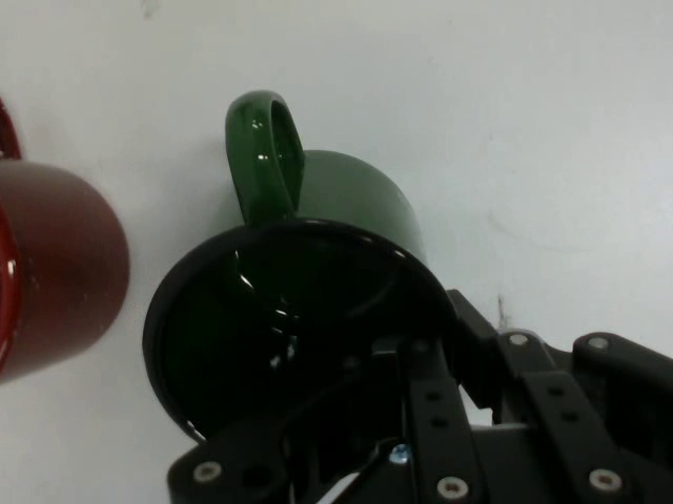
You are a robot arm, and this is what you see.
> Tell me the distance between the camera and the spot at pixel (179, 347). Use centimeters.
About 19 centimeters
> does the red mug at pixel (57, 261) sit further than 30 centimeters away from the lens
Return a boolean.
False
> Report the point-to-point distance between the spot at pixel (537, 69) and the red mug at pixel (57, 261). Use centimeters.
About 19 centimeters
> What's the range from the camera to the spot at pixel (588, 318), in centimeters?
About 26 centimeters
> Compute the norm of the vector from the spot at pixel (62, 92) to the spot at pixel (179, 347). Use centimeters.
About 14 centimeters
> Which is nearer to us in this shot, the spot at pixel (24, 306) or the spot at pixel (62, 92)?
The spot at pixel (24, 306)
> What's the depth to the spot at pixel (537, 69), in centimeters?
About 25 centimeters
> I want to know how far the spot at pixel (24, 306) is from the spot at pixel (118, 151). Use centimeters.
About 10 centimeters
